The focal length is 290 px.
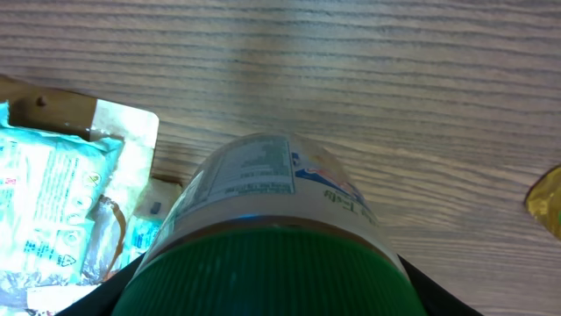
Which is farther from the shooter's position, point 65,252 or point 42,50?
point 65,252

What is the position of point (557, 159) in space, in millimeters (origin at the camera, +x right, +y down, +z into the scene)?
(236, 2, 238)

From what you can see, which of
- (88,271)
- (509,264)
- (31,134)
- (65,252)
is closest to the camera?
(31,134)

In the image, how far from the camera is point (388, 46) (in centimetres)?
19.8

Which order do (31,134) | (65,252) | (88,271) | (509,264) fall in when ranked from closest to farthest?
1. (31,134)
2. (65,252)
3. (88,271)
4. (509,264)

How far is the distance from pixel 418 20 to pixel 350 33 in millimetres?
47

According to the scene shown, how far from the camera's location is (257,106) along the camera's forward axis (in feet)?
0.699

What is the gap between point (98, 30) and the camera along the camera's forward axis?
0.189 m

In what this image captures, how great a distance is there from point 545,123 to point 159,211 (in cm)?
30.5

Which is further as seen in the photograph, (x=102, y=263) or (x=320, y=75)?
(x=102, y=263)

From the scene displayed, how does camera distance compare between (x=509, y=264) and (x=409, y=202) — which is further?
(x=509, y=264)

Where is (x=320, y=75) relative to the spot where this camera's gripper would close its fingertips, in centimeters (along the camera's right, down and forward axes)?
(3.1, -9.4, 11.0)

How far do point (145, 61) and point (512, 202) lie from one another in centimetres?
32.8

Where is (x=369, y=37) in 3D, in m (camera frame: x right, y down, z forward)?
(0.063, -0.082, 0.195)

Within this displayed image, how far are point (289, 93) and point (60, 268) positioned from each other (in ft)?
0.721

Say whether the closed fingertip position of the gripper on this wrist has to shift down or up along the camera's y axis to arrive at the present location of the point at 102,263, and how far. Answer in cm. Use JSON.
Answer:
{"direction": "down", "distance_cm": 6.0}

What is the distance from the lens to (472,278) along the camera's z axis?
0.294m

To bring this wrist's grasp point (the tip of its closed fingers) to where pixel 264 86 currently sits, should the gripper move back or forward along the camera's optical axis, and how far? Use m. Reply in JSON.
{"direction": "forward", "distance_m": 0.112}

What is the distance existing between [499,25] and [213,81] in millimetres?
202

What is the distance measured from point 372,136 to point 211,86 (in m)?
0.129

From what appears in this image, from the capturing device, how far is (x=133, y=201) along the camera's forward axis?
24.0 centimetres

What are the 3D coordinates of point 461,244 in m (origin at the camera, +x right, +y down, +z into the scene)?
(0.178, 0.085, 0.274)

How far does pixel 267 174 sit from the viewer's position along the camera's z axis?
79 mm

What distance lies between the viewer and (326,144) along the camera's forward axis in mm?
227

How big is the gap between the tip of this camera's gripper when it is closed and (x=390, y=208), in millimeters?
189

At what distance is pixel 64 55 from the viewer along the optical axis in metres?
0.195

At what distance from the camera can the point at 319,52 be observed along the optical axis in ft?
0.651
